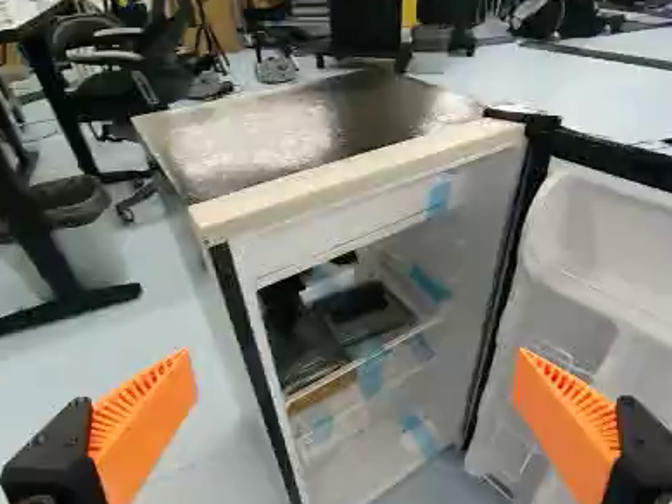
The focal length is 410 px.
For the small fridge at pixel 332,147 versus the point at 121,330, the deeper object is the point at 121,330.
